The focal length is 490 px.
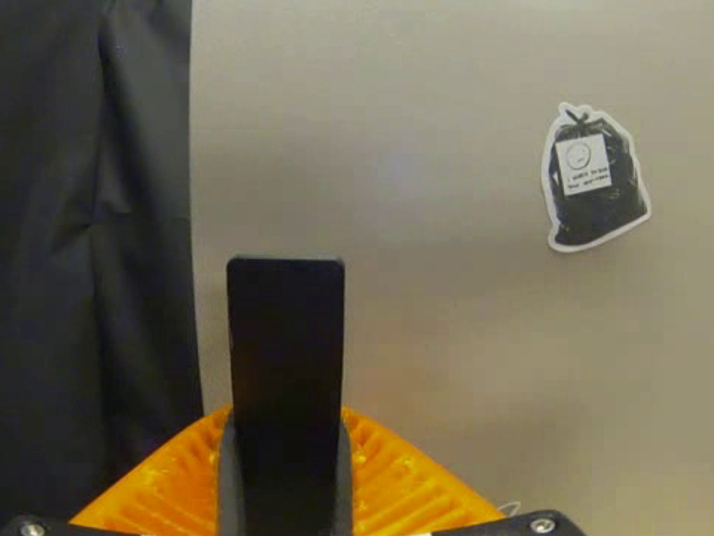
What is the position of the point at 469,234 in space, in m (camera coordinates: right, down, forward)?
(0.034, -0.011, 0.141)

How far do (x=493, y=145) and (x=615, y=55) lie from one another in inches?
2.37

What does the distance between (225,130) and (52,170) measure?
41.4 cm

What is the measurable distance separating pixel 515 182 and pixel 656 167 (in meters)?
0.06

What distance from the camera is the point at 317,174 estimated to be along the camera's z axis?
0.14 metres

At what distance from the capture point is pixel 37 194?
42.7cm

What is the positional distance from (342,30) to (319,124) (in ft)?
0.12

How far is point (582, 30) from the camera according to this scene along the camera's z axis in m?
0.13

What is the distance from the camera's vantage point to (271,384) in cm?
13.0

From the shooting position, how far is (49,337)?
44.7 centimetres

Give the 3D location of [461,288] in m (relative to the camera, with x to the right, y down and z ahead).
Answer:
(0.032, 0.008, 0.145)

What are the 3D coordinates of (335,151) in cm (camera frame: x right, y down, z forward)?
(-0.6, -4.0, 14.1)

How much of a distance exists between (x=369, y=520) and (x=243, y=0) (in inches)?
6.79

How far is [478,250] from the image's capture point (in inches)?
5.57

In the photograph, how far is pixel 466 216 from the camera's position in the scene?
13.9 centimetres

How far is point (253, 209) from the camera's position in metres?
0.15

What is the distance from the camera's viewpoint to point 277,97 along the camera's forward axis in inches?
5.46

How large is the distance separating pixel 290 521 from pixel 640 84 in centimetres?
19.8
